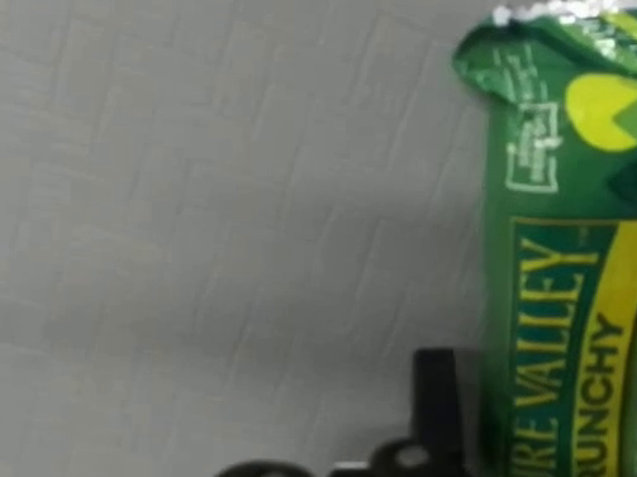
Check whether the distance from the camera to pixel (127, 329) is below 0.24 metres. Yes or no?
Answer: Yes.
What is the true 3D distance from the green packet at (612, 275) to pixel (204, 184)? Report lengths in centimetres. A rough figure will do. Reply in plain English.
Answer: The segment joining the green packet at (612, 275) and pixel (204, 184) has a length of 7 centimetres.
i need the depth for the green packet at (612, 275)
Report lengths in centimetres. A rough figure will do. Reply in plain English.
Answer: Along the camera's viewing axis, the green packet at (612, 275) is 14 centimetres out.
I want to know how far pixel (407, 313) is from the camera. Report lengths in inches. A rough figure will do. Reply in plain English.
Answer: The range from the camera to pixel (407, 313) is 7 inches.
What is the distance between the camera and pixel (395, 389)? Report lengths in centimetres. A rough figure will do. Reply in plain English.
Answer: Pixel (395, 389) appears at a camera distance of 17 centimetres.
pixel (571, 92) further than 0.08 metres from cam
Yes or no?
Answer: Yes.
